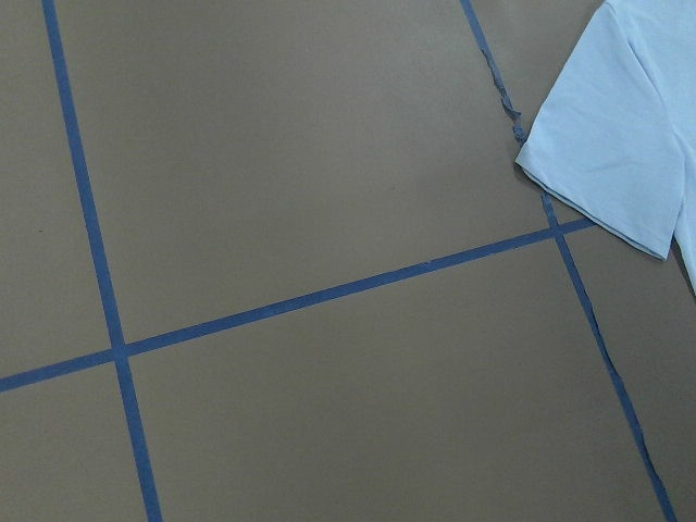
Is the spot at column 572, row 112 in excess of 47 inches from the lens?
No.
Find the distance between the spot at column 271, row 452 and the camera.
~15.6 inches.
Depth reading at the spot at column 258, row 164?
~17.8 inches.
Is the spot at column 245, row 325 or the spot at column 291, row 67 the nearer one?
The spot at column 245, row 325.
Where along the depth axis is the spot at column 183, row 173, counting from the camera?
~17.3 inches.
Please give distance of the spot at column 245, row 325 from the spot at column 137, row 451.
~4.8 inches.
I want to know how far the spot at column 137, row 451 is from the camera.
~15.0 inches.
